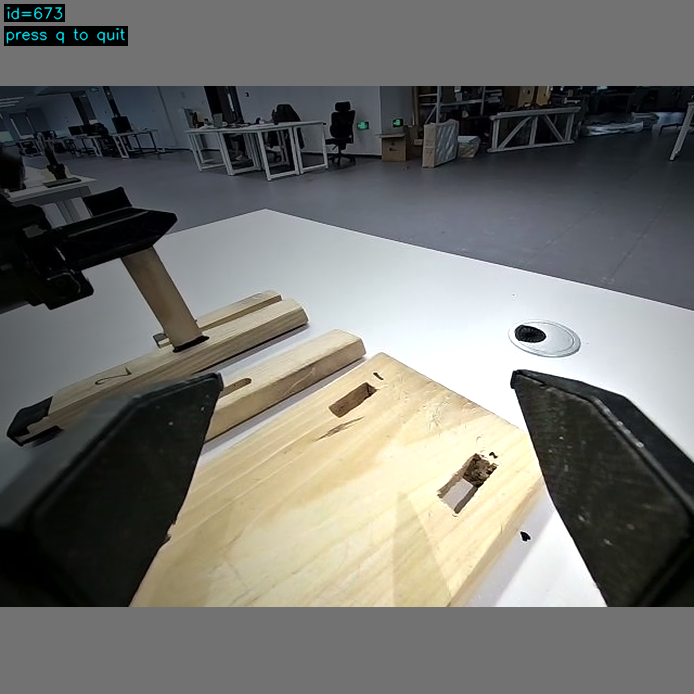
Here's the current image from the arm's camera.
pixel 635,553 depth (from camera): 5 centimetres.
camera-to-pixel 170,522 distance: 7 centimetres.
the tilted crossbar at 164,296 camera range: 27 centimetres.
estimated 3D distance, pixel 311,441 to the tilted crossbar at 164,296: 18 centimetres.
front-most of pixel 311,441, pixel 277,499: Pixel 277,499.
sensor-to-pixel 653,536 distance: 5 centimetres.
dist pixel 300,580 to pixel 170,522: 9 centimetres.
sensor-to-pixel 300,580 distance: 14 centimetres.
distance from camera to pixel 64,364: 33 centimetres.
